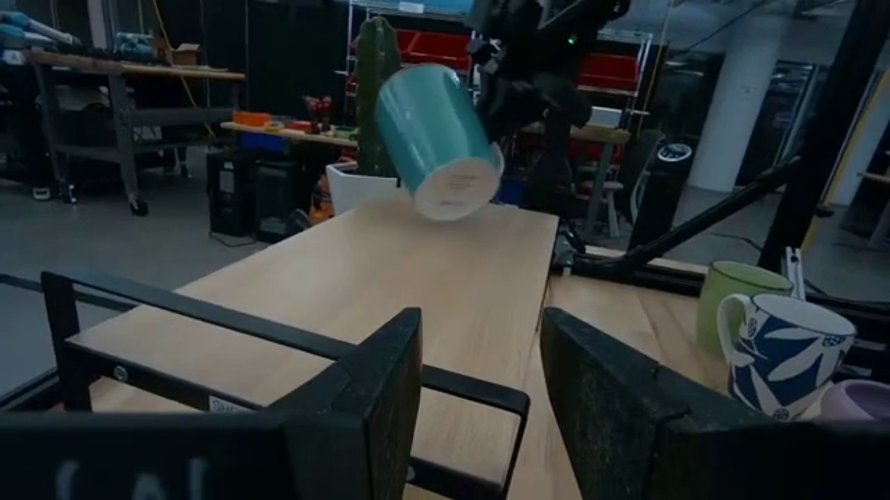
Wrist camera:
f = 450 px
If objects were handed over in order from the top of the image to the bottom, which of the blue mug at column 793, row 345 or the teal-blue mug at column 447, row 160 would be handed over first? -> the teal-blue mug
Is the right half of the image free of the blue mug at column 793, row 345? -> no
If the image gets a direction arrow showing which way the gripper must move to reach the blue mug at column 793, row 345, does it point right or left? -> right
